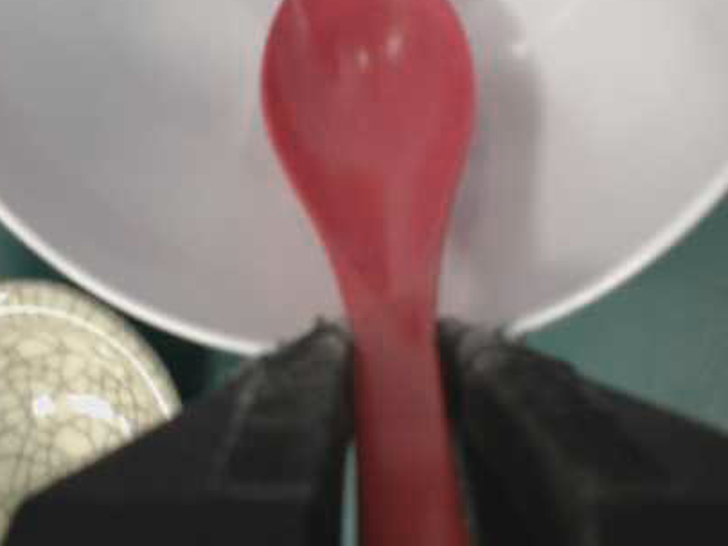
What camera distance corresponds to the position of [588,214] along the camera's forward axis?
0.655 ft

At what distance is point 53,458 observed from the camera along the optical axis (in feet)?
0.94

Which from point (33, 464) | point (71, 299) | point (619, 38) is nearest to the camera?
point (619, 38)

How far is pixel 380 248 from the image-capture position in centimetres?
17.1

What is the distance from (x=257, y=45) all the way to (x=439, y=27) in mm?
54

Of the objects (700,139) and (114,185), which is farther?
(114,185)

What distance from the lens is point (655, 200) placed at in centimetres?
19.2

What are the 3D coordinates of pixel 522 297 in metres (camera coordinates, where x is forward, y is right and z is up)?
(0.197, 0.026, -0.004)

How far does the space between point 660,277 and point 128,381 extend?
12.2cm

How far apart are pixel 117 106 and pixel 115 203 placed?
0.86 inches

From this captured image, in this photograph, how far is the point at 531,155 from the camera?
8.44 inches

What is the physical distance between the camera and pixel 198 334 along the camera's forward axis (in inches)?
7.72

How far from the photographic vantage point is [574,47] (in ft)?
0.71

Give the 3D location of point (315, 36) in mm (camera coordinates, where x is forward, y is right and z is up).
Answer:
(192, -8, 39)

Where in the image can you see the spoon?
[371,114]

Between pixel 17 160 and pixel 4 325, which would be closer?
pixel 17 160

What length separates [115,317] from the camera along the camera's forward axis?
250 mm

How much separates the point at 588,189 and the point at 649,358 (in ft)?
0.25
